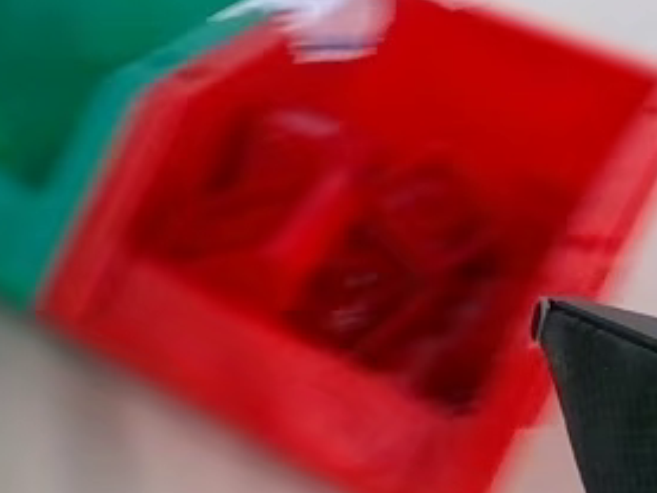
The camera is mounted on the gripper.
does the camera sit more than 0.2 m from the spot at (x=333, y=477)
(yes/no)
Yes.
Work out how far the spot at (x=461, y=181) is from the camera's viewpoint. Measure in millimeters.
Roughly 298 mm.
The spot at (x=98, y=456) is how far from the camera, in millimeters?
Maybe 236 mm.
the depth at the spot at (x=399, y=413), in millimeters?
Close to 230 mm.
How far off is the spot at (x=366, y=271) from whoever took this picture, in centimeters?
I'd estimate 25.8 cm.
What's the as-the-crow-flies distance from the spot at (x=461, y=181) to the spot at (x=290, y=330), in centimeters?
Straight line: 8.3 cm.
